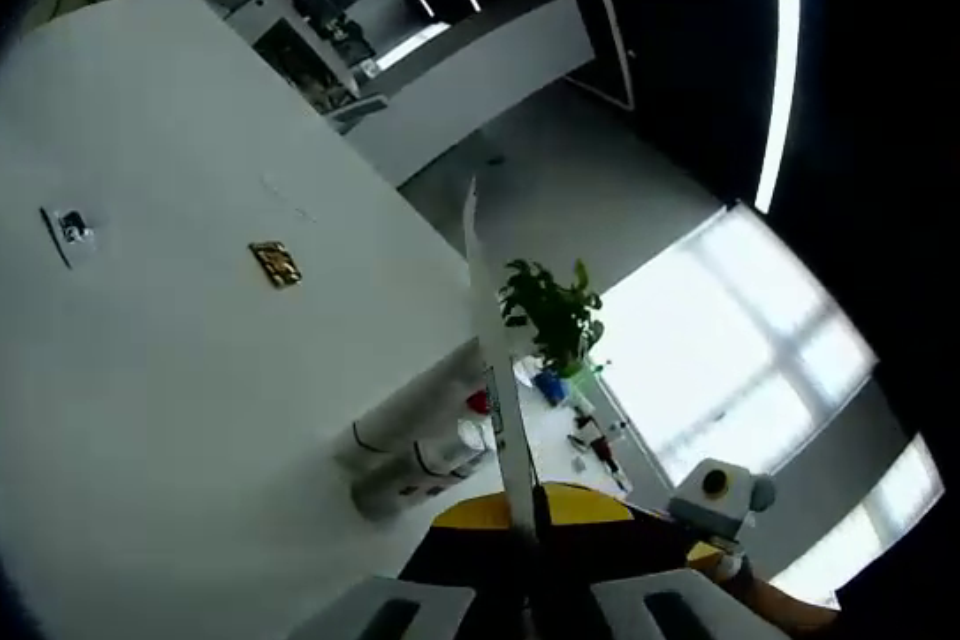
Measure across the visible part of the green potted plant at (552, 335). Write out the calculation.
Real span ~ 30.4 cm
Edges: (552, 274), (552, 370)
Span in the image = 370 - 274 = 96 px
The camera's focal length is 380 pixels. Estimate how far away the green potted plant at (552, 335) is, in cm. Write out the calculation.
Distance from the camera = focal length * real span / span in the image = 380 * 30.4 / 96 = 120.3 cm
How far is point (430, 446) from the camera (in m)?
0.255
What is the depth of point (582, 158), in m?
3.253
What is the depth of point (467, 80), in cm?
255.4
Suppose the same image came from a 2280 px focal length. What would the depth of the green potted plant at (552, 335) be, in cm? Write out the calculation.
Distance from the camera = focal length * real span / span in the image = 2280 * 30.4 / 96 = 722.0 cm
